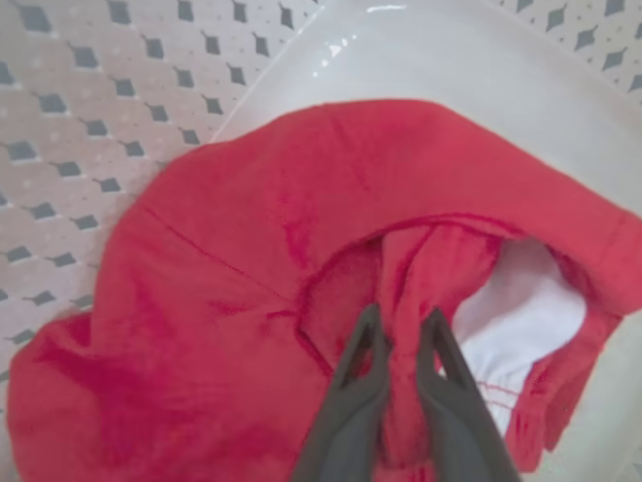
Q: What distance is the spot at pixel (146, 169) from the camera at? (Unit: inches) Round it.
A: Approximately 6 inches.
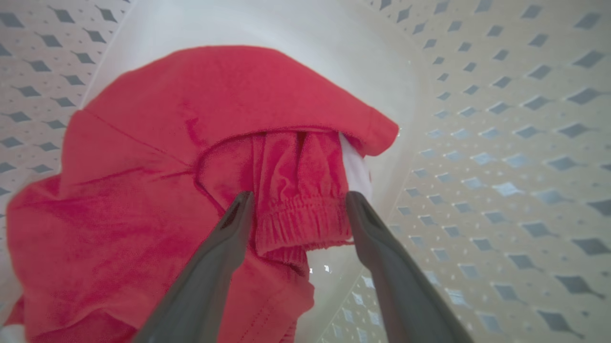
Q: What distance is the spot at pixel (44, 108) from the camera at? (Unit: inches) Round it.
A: Approximately 4 inches.
